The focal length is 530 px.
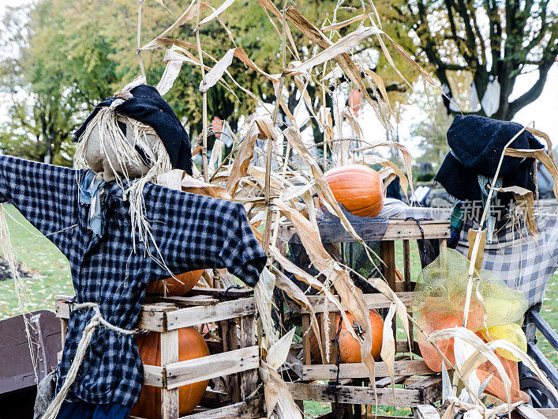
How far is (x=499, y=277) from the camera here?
2.53 metres

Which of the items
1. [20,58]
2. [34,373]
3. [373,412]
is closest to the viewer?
[34,373]

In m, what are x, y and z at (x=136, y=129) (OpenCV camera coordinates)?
(-0.54, -0.31, 2.04)

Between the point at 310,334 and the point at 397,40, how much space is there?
10.3m

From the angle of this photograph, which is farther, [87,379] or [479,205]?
[479,205]

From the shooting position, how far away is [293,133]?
197cm

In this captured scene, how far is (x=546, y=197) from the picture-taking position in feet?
33.4

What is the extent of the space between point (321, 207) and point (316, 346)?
0.66 metres

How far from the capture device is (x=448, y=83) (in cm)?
1241

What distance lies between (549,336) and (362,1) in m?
1.81

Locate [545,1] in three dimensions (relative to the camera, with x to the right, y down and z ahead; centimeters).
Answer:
(559, -436, 1098)

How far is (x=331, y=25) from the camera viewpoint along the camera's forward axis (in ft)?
7.32

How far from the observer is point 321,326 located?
2354 millimetres

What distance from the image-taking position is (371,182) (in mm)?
2492

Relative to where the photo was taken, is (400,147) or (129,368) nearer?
(129,368)

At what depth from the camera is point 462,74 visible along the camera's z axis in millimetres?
15891

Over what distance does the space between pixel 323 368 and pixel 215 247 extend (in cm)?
84

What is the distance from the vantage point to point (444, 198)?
1214 centimetres

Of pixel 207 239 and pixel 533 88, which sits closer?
pixel 207 239

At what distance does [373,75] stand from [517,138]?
2.40ft

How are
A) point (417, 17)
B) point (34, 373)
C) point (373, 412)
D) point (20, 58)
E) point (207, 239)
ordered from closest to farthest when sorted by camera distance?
1. point (207, 239)
2. point (34, 373)
3. point (373, 412)
4. point (417, 17)
5. point (20, 58)

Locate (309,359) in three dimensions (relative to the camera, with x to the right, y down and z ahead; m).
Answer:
(0.14, 0.66, 2.33)

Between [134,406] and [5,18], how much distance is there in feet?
88.4
